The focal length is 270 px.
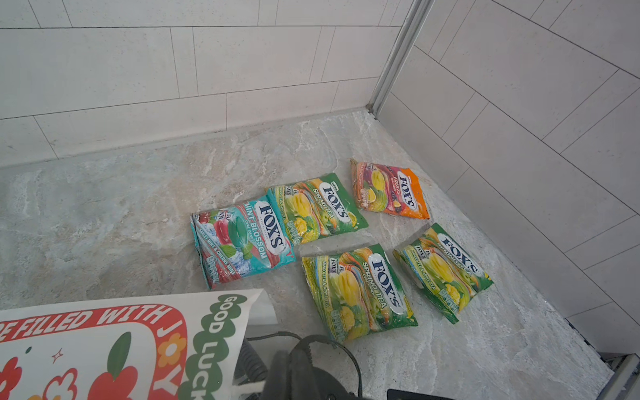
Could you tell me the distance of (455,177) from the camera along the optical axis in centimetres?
72.7

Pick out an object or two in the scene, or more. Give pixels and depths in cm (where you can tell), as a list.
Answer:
- green-yellow Spring Tea packet (316, 213): 49.3 cm
- orange-pink packet (388, 191): 57.9 cm
- paper bag (81, 370)
- teal-red Mint Blossom packet (245, 240): 41.8 cm

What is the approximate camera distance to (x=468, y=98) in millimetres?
662

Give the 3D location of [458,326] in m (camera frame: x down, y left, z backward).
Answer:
(0.200, -0.228, -0.477)

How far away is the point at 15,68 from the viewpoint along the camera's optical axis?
34.8 centimetres

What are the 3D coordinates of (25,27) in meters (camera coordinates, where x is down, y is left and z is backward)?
(-0.222, 0.402, -0.329)

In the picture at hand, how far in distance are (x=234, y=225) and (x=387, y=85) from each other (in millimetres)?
609

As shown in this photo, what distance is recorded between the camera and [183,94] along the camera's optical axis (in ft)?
1.699

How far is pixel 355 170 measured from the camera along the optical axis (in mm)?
595

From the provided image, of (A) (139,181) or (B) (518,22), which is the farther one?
(B) (518,22)

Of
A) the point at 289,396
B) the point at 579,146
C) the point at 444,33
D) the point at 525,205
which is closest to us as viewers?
the point at 289,396

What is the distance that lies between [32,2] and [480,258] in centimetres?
82.8

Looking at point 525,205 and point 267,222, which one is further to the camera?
point 525,205

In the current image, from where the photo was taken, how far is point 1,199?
367mm

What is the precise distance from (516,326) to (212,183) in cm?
60.3

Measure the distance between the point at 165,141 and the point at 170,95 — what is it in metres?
0.087

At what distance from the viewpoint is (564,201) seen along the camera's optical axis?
571 millimetres

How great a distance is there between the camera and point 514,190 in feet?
2.077
